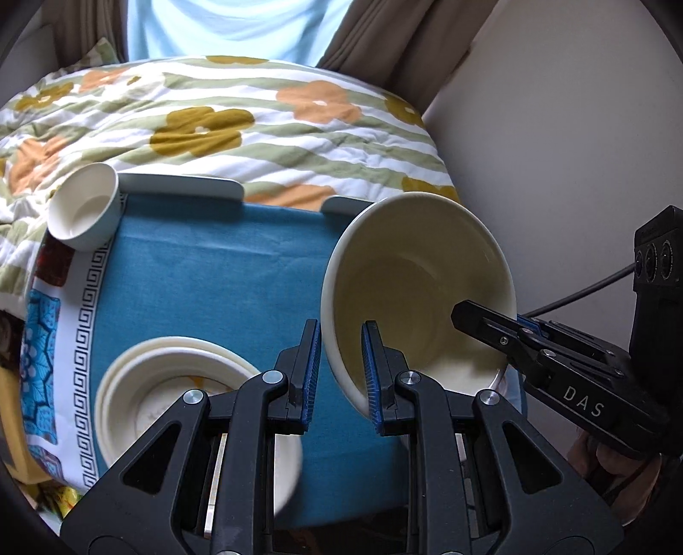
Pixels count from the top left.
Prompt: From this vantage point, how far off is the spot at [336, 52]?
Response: Approximately 97 centimeters.

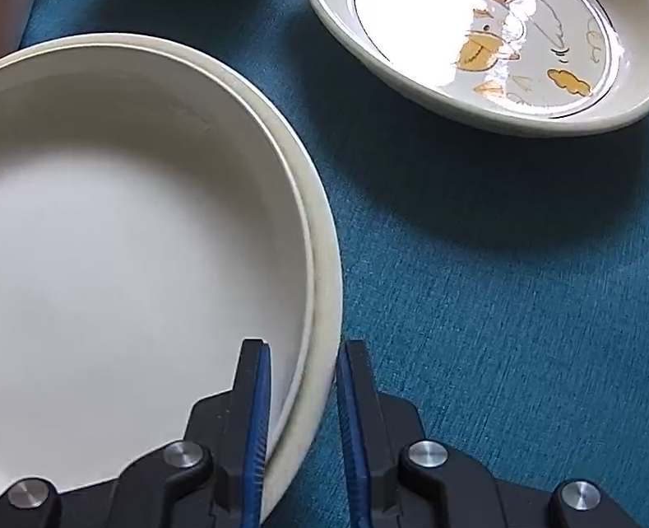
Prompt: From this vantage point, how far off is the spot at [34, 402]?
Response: Approximately 14 centimeters.

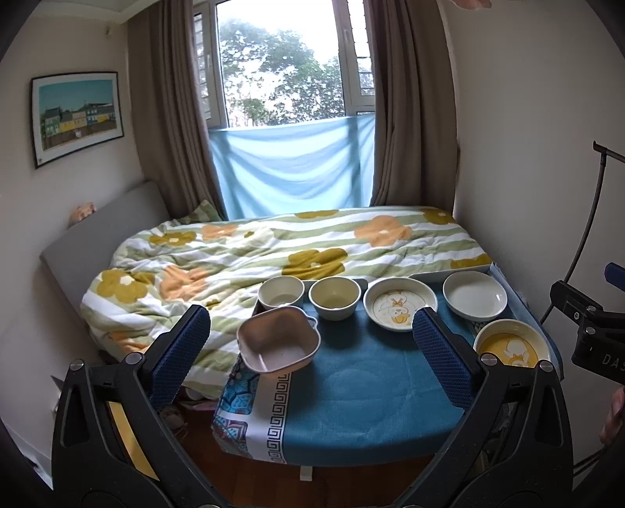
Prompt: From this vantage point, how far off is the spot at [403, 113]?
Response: Approximately 133 centimeters.

